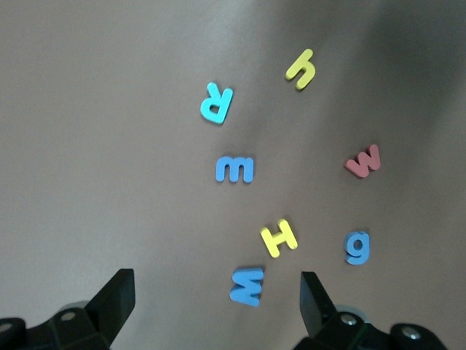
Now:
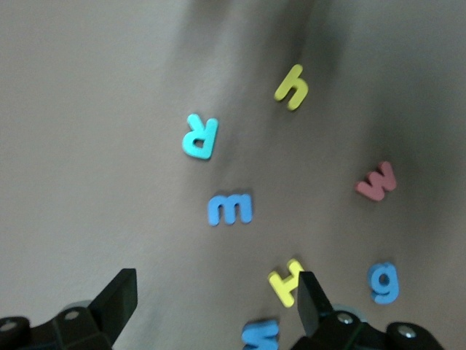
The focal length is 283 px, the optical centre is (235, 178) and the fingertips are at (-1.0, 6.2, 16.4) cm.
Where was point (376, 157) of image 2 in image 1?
[366, 140]
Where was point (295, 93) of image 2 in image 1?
[303, 75]
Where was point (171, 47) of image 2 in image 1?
[199, 19]
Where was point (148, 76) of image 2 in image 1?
[176, 44]
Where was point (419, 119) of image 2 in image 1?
[409, 111]
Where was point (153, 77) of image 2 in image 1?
[181, 45]
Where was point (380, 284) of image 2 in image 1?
[354, 248]
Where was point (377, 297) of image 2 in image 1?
[350, 259]
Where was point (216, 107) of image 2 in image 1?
[233, 79]
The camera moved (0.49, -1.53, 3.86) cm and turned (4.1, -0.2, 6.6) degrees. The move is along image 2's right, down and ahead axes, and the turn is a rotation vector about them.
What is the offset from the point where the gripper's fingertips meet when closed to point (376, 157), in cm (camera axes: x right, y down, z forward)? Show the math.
Match in image 1: (366, 140)
Lens distortion: small, but there's too little parallax to triangulate reliably
Depth: about 25.1 cm
Right of the camera = (x - centre x) * depth / focal length = (376 - 235) * 25.1 / 283 = 12.5 cm
Down from the camera = (y - centre y) * depth / focal length = (157 - 178) * 25.1 / 283 = -1.9 cm
Offset = (right, down, depth) - fingertips = (12.5, -1.9, 25.1) - (-1.0, 6.2, 16.4) = (13.5, -8.1, 8.7) cm
Would closing now pinch that exact spot? no
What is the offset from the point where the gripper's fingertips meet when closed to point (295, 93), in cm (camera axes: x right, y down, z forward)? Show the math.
Match in image 1: (303, 75)
Lens distortion: small
Without the rotation = (303, 75) rotated by (-4.1, 0.2, -6.6) degrees = (292, 90)
Disparity in x = 292 - 295 = -3 px, too small to triangulate
Depth: about 24.2 cm
Right of the camera = (x - centre x) * depth / focal length = (295 - 235) * 24.2 / 283 = 5.1 cm
Down from the camera = (y - centre y) * depth / focal length = (93 - 178) * 24.2 / 283 = -7.3 cm
Offset = (right, down, depth) - fingertips = (5.1, -7.3, 24.2) - (-1.0, 6.2, 16.4) = (6.1, -13.5, 7.8) cm
Would closing now pinch that exact spot? no
